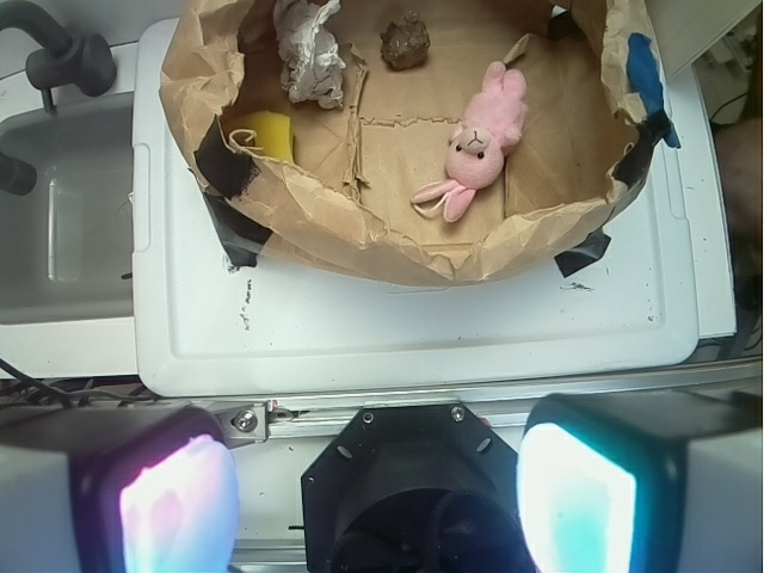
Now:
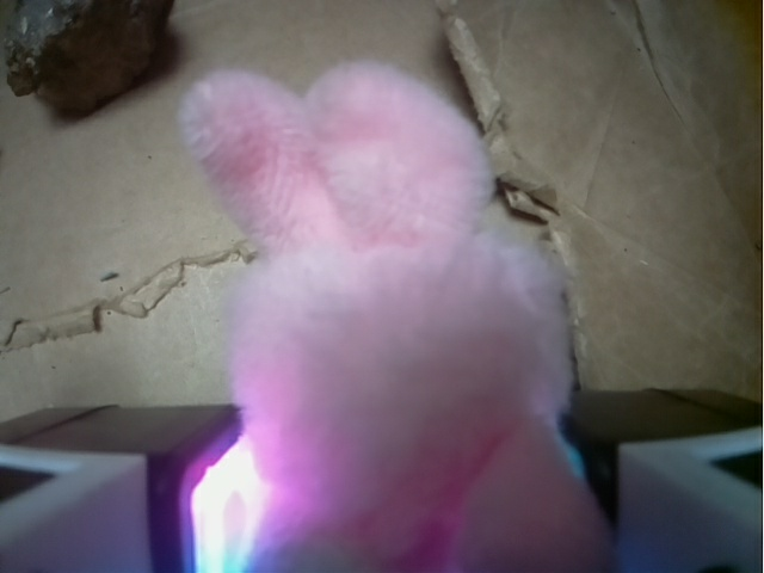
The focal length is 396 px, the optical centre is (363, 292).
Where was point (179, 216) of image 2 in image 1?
[418, 106]
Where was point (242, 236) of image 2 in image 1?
[435, 115]
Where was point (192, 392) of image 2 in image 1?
[412, 147]
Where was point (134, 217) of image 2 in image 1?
[407, 103]
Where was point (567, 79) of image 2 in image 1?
[532, 99]
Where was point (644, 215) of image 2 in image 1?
[539, 142]
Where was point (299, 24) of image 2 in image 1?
[463, 62]
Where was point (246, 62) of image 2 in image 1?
[445, 69]
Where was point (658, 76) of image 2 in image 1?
[565, 105]
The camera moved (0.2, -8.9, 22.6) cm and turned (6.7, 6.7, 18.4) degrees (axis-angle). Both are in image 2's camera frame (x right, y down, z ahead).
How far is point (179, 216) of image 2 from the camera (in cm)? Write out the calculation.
Match in image 1: (418, 106)
Lens distortion: small
Without the rotation = (418, 106) rotated by (-6.7, -6.7, -18.4) degrees = (319, 159)
Disparity in x = 319 − 179 = 140 px
Pixels from centre = 319 − 363 = -44 px
Depth = (focal length × move right − pixels from centre × move ahead) ÷ disparity = (396 × 0.2 − (-44) × 22.6) ÷ 140 = (79.2 − (-994.4)) ÷ 140 = 1073.6 ÷ 140 = 7.7 cm
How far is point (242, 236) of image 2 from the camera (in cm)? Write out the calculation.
Match in image 1: (435, 115)
Lens distortion: small
Without the rotation = (435, 115) rotated by (-6.7, -6.7, -18.4) degrees = (337, 163)
Disparity in x = 337 − 242 = 95 px
Pixels from centre = 337 − 363 = -26 px
Depth = (focal length × move right − pixels from centre × move ahead) ÷ disparity = (396 × 0.2 − (-26) × 22.6) ÷ 95 = (79.2 − (-587.6)) ÷ 95 = 666.8 ÷ 95 = 7.0 cm
